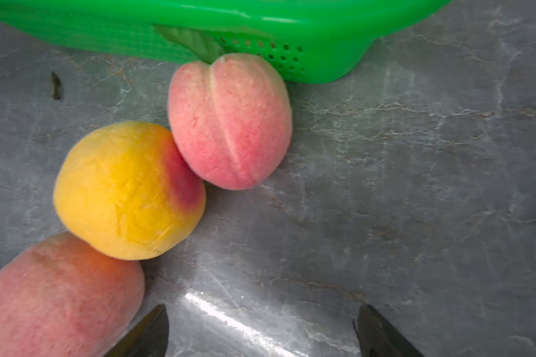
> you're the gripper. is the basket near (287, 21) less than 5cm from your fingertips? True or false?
False
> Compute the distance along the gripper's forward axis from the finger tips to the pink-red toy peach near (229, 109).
That'd be 5.5cm.
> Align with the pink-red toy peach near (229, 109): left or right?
For the pink-red toy peach near (229, 109), it's left.
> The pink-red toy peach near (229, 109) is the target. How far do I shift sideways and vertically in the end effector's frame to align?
It's 1.6cm to the left and 7.1cm up.
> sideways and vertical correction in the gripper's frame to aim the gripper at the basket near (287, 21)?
It's 0.9cm to the right and 10.2cm up.
